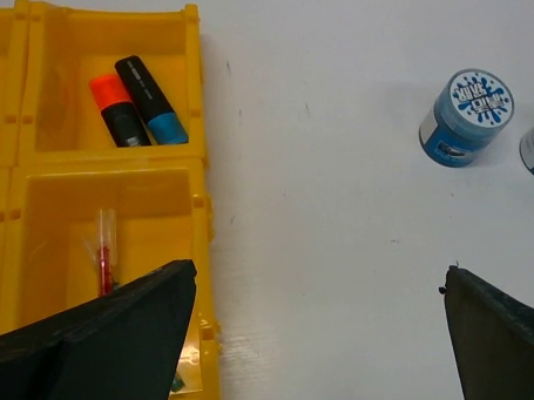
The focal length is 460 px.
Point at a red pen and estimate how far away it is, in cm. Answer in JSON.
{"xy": [107, 255], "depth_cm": 34.7}
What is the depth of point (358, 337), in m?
0.38
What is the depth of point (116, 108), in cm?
38.6
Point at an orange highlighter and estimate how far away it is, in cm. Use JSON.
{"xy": [110, 107], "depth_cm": 38.6}
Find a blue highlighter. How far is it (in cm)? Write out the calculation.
Position in the image: (154, 101)
Endpoints: (138, 111), (163, 94)
Apparent size = sqrt((163 - 138)^2 + (111 - 94)^2) = 30 px
Actual size: about 2.6 cm
Distance from the camera = focal length * actual size / apparent size = 460 * 2.6 / 30 = 39.9 cm
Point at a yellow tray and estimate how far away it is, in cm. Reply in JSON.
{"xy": [201, 171], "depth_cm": 31.9}
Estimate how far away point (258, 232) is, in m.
0.39
